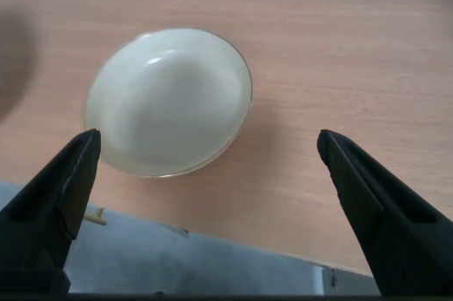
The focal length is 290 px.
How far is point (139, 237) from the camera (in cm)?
96.9
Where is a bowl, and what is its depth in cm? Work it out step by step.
Pixel: (170, 94)
Edge pixels: (87, 102), (251, 102)
Apparent span = 251 - 87 = 164 px
True span ~ 13.4 cm
Depth = focal length * true span / apparent span = 290 * 13.4 / 164 = 23.7 cm
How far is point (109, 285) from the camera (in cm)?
93.0
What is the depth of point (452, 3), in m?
0.23
